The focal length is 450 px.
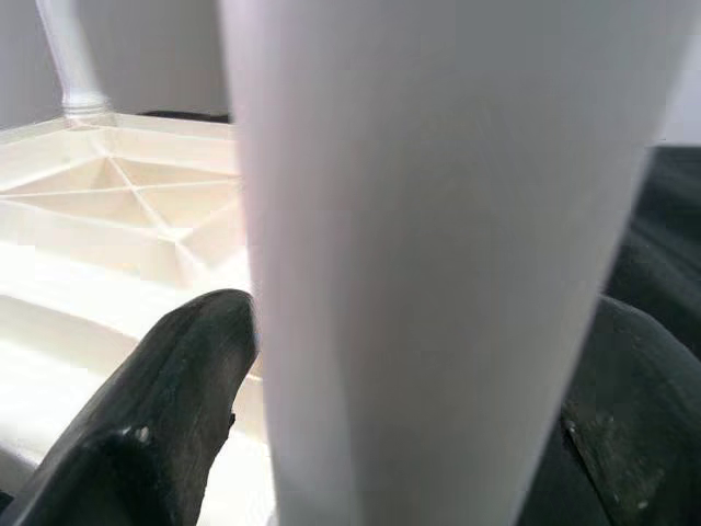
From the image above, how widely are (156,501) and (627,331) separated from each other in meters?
0.069

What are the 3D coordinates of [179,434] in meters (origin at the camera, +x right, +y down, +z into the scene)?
(-0.024, 0.025, 0.063)

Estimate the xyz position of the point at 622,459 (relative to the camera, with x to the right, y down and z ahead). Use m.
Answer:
(0.041, 0.031, 0.066)

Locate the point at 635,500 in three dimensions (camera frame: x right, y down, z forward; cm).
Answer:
(3.9, 3.4, 6.1)

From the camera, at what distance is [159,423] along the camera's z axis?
0.060 meters

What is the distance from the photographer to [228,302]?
7.5 cm

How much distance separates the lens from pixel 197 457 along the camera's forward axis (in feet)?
0.210

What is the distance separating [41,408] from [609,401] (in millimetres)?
189

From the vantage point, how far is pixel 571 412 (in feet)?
0.233

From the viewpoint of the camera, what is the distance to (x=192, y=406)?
67 millimetres

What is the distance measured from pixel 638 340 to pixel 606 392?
0.011 meters

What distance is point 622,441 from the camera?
0.067 meters

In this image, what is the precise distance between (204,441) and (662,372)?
0.067 metres

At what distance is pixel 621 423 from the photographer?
2.67 inches

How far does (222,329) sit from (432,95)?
0.049m

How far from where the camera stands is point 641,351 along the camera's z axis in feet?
0.207

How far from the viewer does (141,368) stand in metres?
0.063
